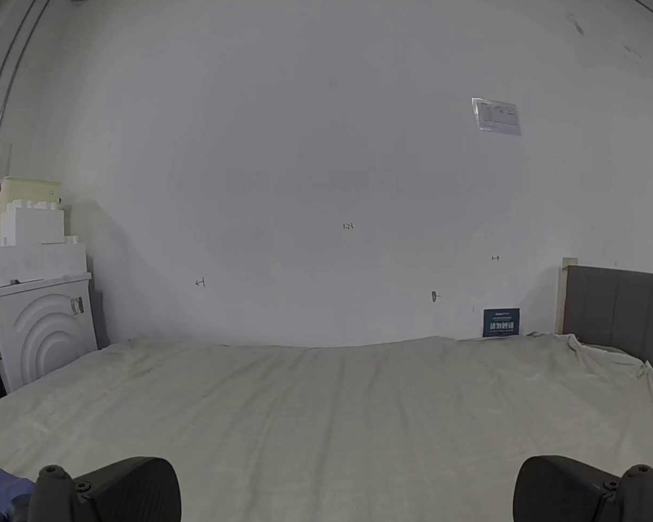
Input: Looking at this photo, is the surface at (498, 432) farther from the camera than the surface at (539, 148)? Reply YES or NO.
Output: NO
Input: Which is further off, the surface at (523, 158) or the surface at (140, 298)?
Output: The surface at (140, 298)
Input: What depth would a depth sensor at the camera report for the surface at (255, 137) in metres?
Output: Around 1.22 meters
